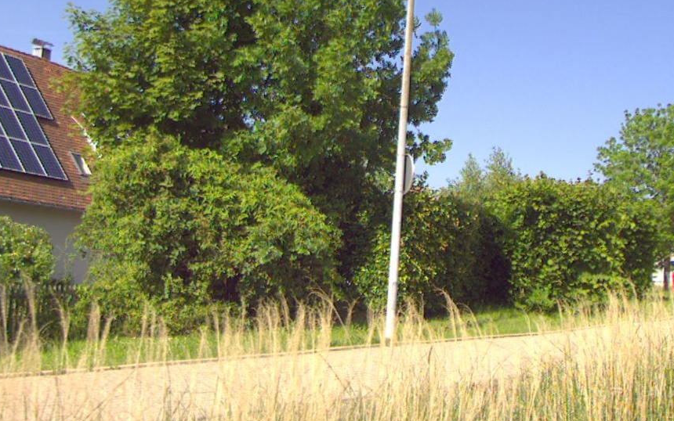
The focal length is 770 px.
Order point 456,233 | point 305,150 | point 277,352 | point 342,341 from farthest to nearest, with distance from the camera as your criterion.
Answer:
point 456,233
point 305,150
point 342,341
point 277,352

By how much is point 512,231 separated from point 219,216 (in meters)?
8.04

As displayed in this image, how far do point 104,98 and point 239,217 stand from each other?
3.46 metres

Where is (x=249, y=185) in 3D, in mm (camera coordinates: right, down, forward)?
(-1430, -384, 12522)

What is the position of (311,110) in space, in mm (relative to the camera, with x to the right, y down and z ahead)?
(-448, -1591, 12970)

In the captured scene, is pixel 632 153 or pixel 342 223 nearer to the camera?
pixel 342 223

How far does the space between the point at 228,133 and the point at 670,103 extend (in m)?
43.8

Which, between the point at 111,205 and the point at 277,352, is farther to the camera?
the point at 111,205

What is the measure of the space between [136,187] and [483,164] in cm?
2114

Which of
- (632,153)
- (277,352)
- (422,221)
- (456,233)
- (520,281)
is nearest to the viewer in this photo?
(277,352)

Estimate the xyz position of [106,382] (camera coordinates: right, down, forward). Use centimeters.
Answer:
(-237, 170, 769)

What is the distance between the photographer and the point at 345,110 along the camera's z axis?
12534 millimetres

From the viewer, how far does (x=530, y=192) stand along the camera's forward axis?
17.2m

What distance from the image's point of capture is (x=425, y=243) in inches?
580

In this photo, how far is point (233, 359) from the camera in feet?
30.6

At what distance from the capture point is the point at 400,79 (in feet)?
40.0

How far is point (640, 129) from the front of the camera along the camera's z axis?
5013 cm

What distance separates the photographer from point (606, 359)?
2.80 meters

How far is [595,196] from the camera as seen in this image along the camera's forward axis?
18133 mm

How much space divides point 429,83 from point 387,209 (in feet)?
8.53

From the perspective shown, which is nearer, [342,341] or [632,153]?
[342,341]

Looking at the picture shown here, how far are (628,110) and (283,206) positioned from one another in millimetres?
43300

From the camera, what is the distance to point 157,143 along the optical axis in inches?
488
